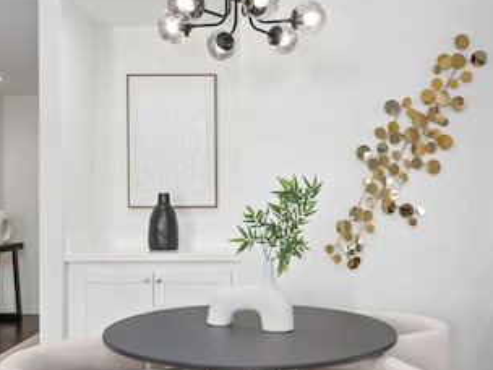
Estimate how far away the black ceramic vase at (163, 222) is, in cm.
371.5
